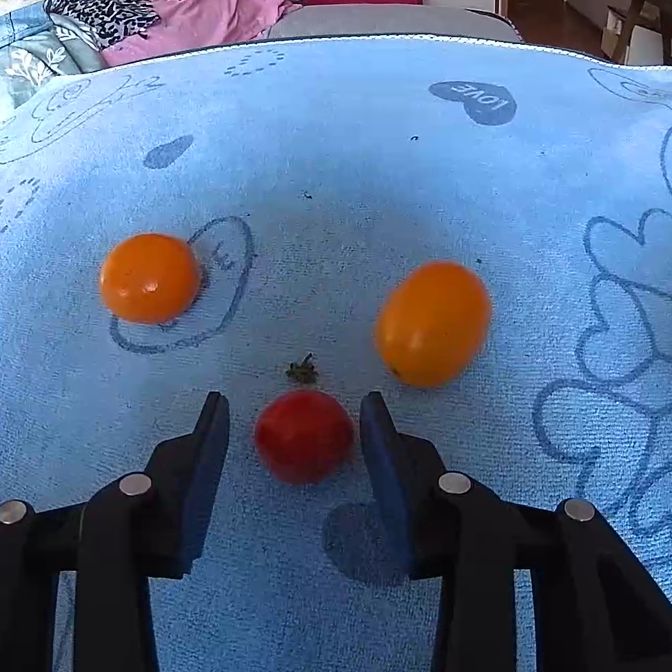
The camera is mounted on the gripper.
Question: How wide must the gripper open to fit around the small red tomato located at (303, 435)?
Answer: about 29 millimeters

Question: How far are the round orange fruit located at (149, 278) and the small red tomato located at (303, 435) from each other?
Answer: about 83 millimeters

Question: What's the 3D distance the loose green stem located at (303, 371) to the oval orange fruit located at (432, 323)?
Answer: about 50 millimeters

